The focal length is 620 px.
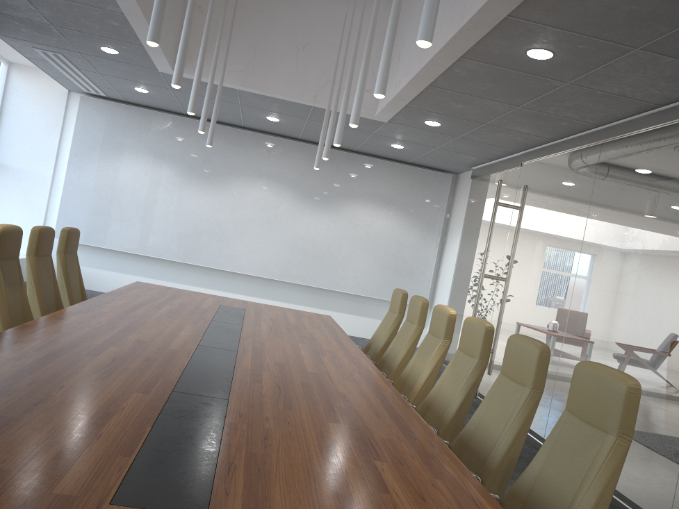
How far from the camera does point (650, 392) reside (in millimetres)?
5016

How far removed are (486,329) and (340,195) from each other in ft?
23.4

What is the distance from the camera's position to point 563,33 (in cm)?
438

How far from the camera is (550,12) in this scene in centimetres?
410

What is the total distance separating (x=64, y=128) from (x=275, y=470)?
998cm

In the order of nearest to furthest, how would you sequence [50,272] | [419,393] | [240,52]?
[419,393]
[50,272]
[240,52]

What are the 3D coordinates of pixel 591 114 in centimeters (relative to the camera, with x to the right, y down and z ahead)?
(251, -140, 615)

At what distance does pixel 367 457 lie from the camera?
2.45m

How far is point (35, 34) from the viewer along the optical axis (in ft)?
23.7

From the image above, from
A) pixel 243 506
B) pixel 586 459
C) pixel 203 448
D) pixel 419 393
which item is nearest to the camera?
pixel 243 506

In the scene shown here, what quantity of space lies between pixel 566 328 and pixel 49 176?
28.3 ft

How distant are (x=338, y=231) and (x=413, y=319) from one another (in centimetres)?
537

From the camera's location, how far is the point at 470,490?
230 centimetres

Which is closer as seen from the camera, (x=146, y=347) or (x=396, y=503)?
(x=396, y=503)

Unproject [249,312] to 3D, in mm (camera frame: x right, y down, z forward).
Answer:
(-924, 590, 6296)

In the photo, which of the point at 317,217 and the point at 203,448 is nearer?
the point at 203,448

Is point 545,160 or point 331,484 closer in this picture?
point 331,484

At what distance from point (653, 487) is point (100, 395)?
425 cm

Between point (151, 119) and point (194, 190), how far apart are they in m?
1.41

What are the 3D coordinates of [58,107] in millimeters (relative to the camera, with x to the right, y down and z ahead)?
(-4782, -2509, 10489)

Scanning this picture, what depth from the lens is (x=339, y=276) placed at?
11040 mm

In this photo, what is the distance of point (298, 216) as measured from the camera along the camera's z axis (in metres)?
10.9

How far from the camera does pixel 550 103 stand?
6.07 meters
